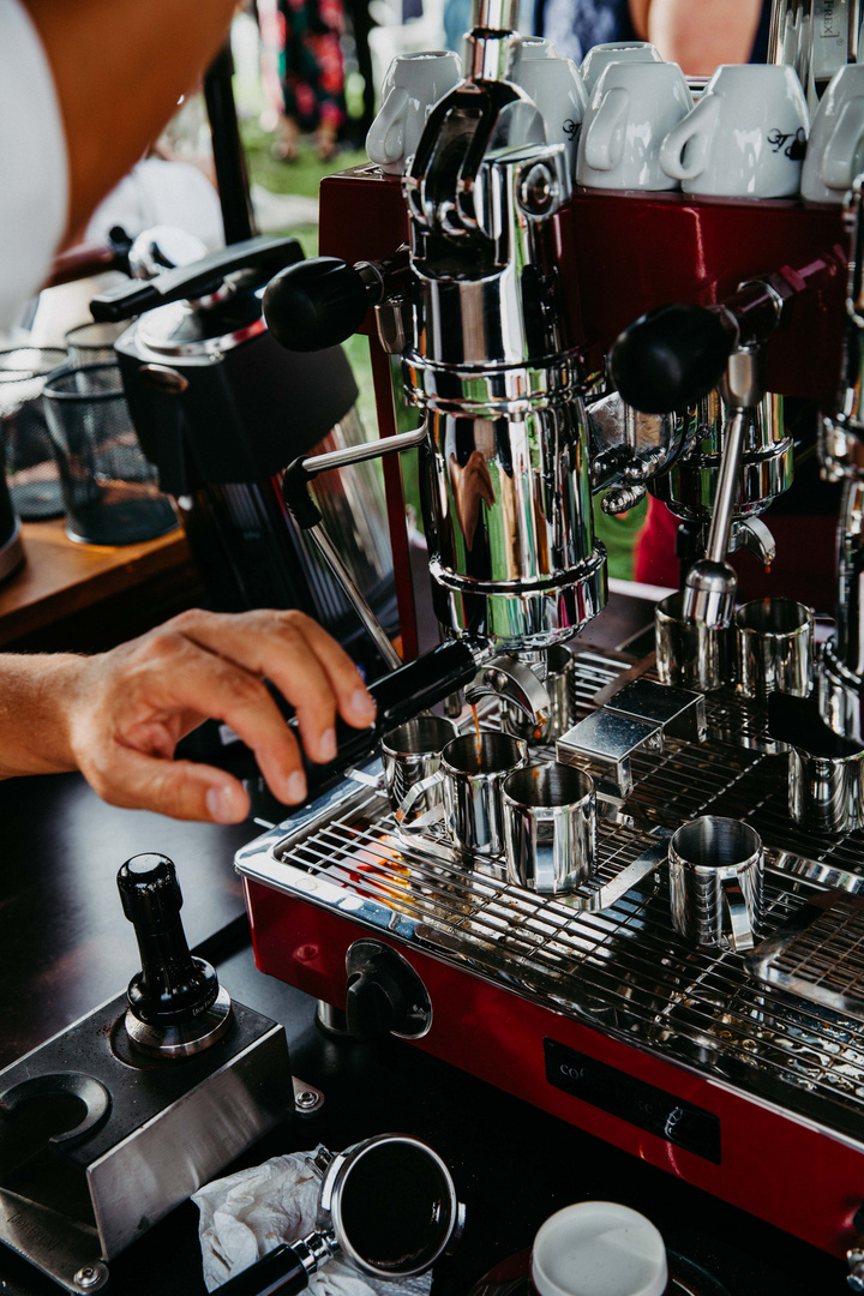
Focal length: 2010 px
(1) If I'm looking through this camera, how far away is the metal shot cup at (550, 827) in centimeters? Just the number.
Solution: 105.1
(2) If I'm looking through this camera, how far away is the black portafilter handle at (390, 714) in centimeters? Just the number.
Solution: 97.5
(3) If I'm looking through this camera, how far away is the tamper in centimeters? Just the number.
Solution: 107.9
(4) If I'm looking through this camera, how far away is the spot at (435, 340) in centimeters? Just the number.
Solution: 97.1
